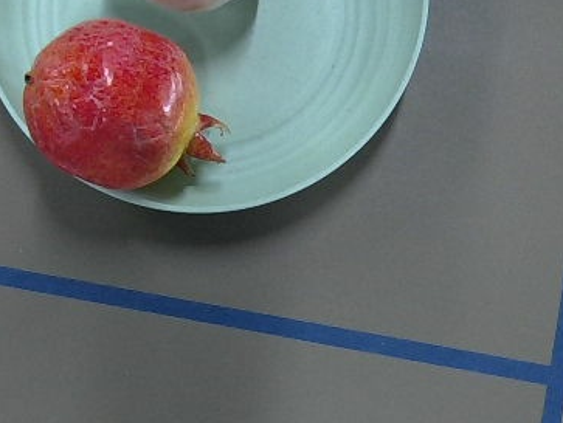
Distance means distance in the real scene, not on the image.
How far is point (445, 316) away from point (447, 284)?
roughly 1.7 centimetres
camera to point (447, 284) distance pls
I'd estimate 38.2 centimetres.
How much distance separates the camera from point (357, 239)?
It's roughly 38.4 centimetres from the lens.
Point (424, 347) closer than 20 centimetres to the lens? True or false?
false
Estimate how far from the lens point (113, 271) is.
38.2 centimetres from the camera.
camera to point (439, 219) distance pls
Maybe 38.6 centimetres.
